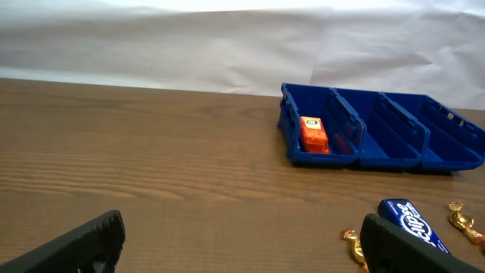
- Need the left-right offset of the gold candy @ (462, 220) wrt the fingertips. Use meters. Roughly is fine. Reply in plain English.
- The left/right displacement of the gold candy @ (462, 220) relative to the tool tip is 0.28 m to the right.
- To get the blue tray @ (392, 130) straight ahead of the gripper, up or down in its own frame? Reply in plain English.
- To aim directly at the blue tray @ (392, 130), the end effector must shift, in its own frame, down.
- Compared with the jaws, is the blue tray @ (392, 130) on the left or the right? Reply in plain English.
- Relative to my fingers, the blue tray @ (392, 130) is on my right.
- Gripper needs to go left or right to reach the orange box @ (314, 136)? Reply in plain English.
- Measured against the claw, the orange box @ (314, 136) lies right.
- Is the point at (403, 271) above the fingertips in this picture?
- No.
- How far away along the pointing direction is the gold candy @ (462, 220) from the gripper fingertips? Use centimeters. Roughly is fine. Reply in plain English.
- Looking down the gripper's axis, the fingertips are behind the gold candy @ (462, 220) by 18 cm.
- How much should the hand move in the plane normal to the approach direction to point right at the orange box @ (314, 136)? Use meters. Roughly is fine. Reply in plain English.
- The alignment correction needed for the orange box @ (314, 136) in the end effector's frame is 0.10 m to the right and 0.10 m down.
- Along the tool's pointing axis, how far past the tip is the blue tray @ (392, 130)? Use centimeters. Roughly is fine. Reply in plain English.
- Along where the gripper points, the separation between its tips and the blue tray @ (392, 130) is 34 cm.
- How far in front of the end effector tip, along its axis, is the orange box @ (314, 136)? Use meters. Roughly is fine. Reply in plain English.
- The forward offset of the orange box @ (314, 136) from the gripper's fingertips along the tool axis is 0.29 m.
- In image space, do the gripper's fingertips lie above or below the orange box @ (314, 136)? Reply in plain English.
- The gripper's fingertips appear below the orange box @ (314, 136) in the 2D image.
